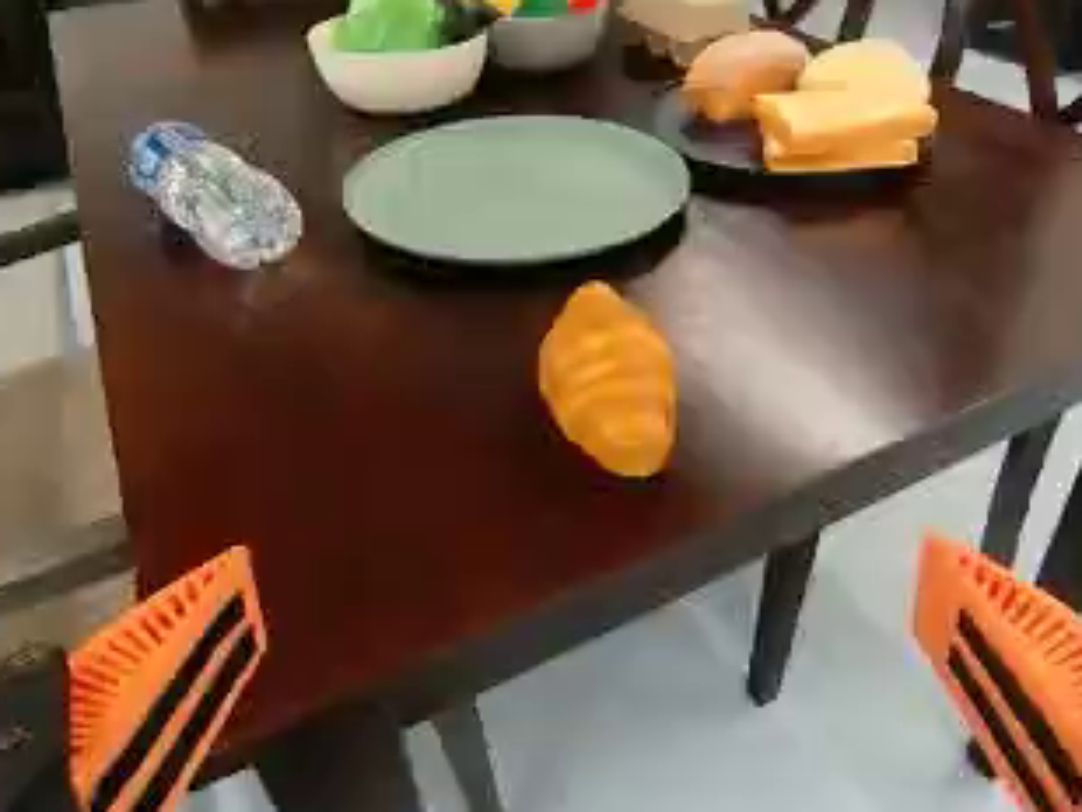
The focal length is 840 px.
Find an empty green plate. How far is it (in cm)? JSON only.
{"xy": [516, 194], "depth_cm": 62.9}
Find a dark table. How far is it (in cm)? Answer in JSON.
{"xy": [919, 306], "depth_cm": 50.9}
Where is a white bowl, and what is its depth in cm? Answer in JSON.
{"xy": [397, 64], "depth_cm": 72.4}
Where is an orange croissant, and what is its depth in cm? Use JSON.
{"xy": [604, 383], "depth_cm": 39.0}
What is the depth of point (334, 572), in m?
0.345
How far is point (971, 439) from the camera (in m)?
0.455
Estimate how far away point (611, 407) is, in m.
0.382
